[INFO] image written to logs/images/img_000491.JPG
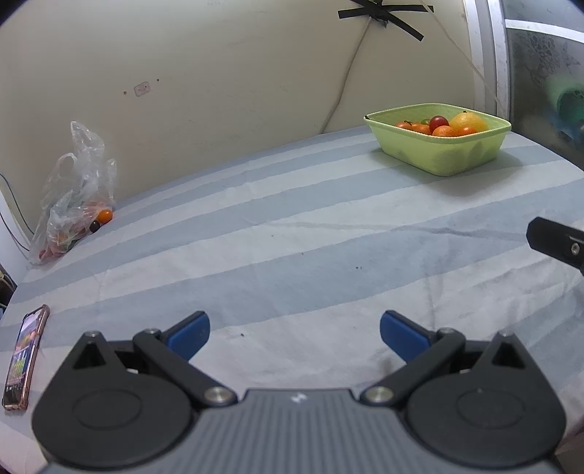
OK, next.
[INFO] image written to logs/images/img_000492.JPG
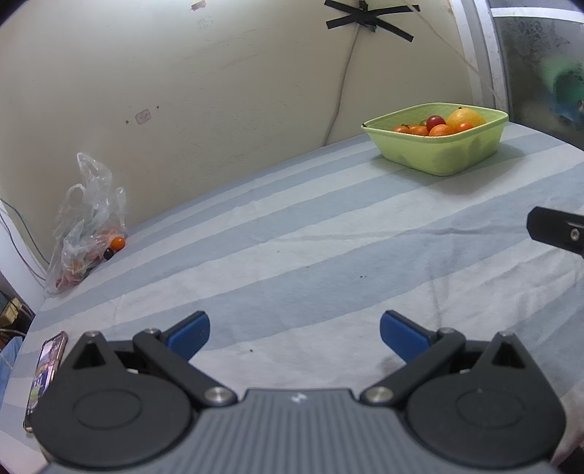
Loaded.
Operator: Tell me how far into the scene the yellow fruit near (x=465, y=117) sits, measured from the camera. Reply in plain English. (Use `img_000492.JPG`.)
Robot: The depth is 25.8 centimeters.
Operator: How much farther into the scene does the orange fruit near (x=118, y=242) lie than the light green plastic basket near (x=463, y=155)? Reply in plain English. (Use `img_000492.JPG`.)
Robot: It's 21.6 centimeters deeper.
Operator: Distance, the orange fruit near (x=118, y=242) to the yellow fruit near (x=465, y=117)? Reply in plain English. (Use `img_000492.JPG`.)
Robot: That's roughly 62.3 centimeters.
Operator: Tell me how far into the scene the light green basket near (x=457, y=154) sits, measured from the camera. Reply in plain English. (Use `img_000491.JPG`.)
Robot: It's 24.7 centimeters away.
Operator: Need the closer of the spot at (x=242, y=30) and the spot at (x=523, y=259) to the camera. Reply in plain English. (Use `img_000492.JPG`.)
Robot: The closer one is the spot at (x=523, y=259).
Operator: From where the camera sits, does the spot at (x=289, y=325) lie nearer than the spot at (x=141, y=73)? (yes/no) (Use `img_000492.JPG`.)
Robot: yes
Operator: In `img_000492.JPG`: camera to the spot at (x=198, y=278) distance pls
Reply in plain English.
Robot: Maybe 27.9 centimeters.
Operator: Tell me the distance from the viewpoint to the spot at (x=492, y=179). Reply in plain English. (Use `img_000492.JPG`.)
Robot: Somewhere near 23.8 centimeters.
